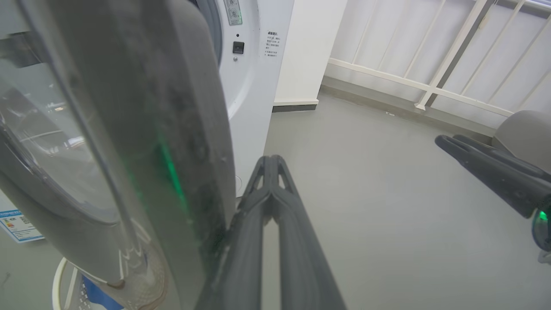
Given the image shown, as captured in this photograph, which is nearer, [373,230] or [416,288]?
[416,288]

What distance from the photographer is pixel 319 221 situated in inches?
28.15

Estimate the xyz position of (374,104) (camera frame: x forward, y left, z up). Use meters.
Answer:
(1.735, -0.835, 0.374)

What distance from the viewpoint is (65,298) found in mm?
312

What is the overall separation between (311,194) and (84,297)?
26.36 inches

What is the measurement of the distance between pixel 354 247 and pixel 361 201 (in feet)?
0.708

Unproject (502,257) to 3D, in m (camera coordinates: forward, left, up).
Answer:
(0.716, -0.841, -0.396)

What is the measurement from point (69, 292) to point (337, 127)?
1.260 m

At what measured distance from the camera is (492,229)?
82.3 centimetres

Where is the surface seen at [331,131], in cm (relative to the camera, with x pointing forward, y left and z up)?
(122.7, -33.9, 10.2)

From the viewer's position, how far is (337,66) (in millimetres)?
1904

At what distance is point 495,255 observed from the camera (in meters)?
0.720

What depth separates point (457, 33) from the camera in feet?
4.793

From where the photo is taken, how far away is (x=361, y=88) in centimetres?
187.9

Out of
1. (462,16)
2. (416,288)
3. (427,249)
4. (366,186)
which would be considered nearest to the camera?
(416,288)

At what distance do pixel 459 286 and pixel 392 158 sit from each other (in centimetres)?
63.0

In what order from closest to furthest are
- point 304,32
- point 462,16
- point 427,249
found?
point 427,249 → point 304,32 → point 462,16

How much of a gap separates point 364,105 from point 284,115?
78.5cm

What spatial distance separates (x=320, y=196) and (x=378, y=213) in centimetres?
22.6

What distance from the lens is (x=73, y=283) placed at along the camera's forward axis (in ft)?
1.129

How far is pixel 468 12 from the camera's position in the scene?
4.503 ft

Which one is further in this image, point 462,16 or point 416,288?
point 462,16

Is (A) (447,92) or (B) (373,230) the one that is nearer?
(B) (373,230)
